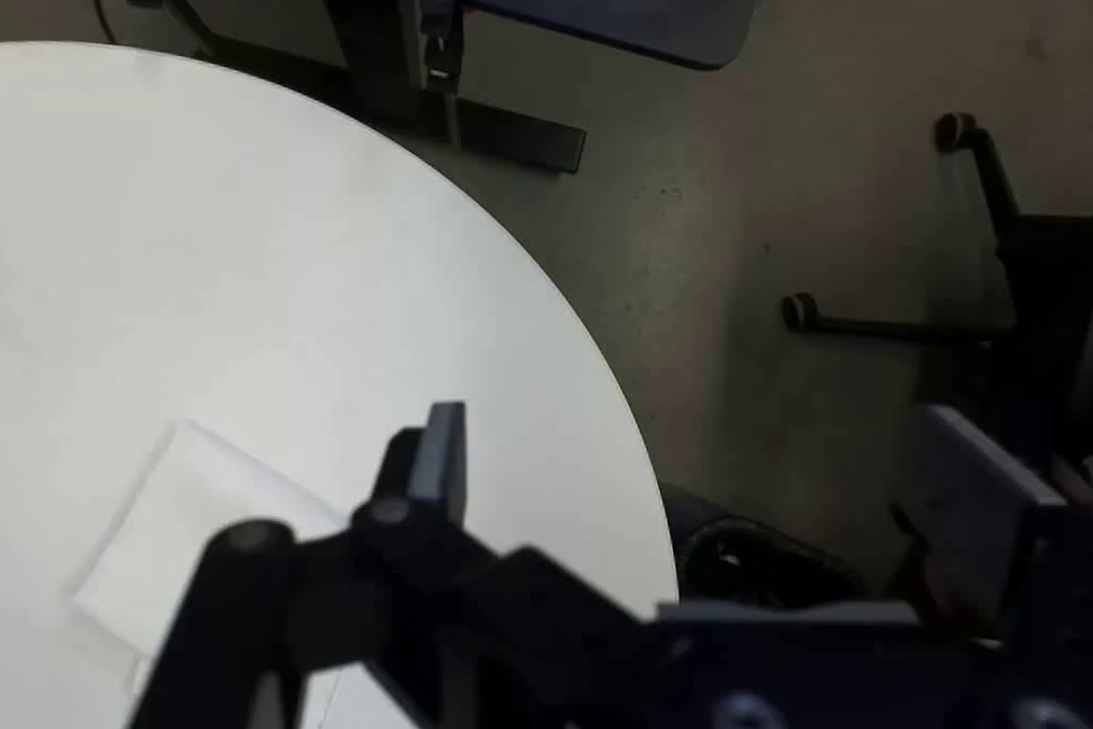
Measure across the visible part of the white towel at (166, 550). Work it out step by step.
Actual span ≈ 17.1 cm
Edges: (87, 614), (269, 467)
Apparent span = √((269 − 87)² + (614 − 467)²) = 234 px
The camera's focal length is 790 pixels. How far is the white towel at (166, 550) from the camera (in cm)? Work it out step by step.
Distance from the camera = focal length × actual span / apparent span = 790 × 17.1 / 234 = 57.7 cm
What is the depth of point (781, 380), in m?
1.347
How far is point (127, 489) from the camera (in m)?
0.574
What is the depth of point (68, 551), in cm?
57.3
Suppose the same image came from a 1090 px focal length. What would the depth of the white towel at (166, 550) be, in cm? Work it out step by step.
Distance from the camera = focal length × actual span / apparent span = 1090 × 17.1 / 234 = 79.7 cm
